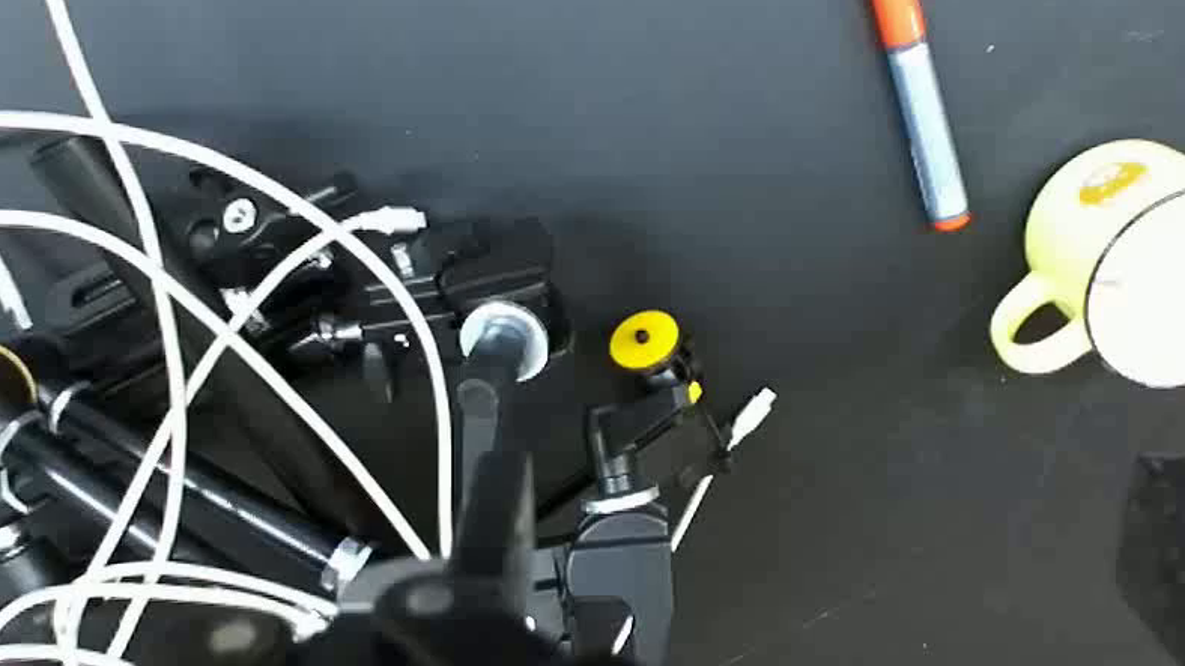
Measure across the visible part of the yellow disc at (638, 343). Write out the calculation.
Physical size: about 3.4 cm
Edge pixels: (611, 357), (676, 325)
Apparent size = sqrt((676 - 611)^2 + (357 - 325)^2) = 72 px
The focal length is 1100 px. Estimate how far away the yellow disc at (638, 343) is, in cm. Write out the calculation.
Distance from the camera = focal length * physical size / apparent size = 1100 * 3.4 / 72 = 51.9 cm
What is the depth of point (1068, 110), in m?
0.518
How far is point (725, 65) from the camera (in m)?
0.496
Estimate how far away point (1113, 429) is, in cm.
60.3
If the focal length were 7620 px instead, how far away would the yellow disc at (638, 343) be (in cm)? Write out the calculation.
Distance from the camera = focal length * physical size / apparent size = 7620 * 3.4 / 72 = 359.8 cm
